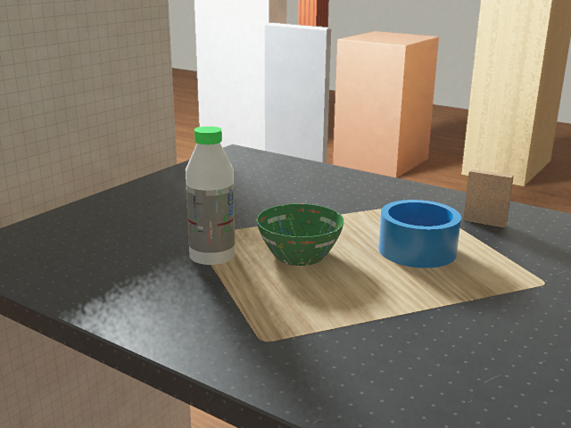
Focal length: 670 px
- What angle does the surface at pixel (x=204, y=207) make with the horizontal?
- 90 deg.
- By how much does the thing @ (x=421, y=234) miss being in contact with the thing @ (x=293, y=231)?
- 4.6 cm.
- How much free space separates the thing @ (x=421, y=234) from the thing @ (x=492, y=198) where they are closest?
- 7.8 cm.
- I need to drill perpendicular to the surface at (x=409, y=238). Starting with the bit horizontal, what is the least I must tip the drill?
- 0 deg.
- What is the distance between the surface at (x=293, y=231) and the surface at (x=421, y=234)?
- 16.0 cm.
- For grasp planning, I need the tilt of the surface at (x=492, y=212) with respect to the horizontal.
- 90 deg.
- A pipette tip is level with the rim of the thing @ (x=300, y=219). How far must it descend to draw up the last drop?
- 4.2 cm.
